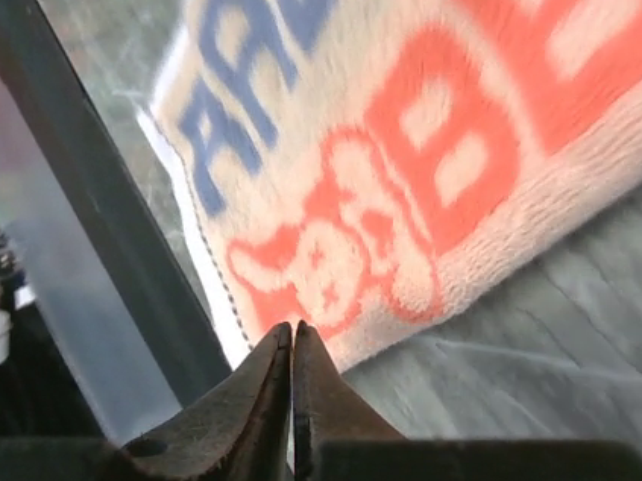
Can you tell how far the spot at pixel (11, 211) is from the camera?
(A) 63.5 cm (B) 130.4 cm
(A) 63.5 cm
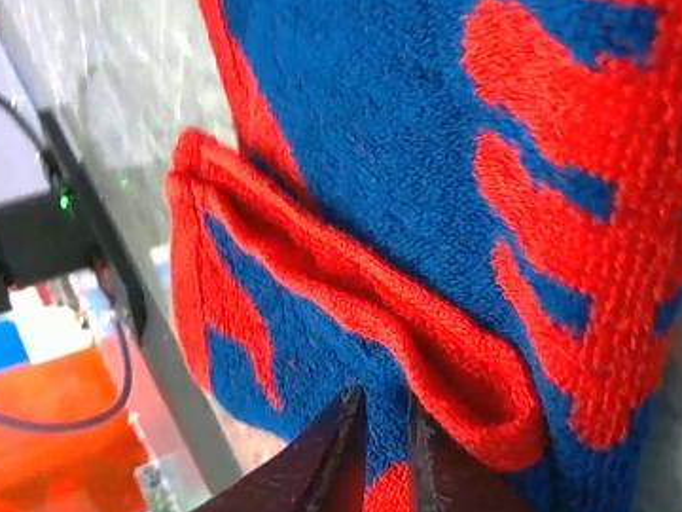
Can you tell how far the spot at pixel (360, 18) is from the camera?
(A) 21.3 cm (B) 39.2 cm (C) 6.3 cm (D) 11.6 cm
(D) 11.6 cm
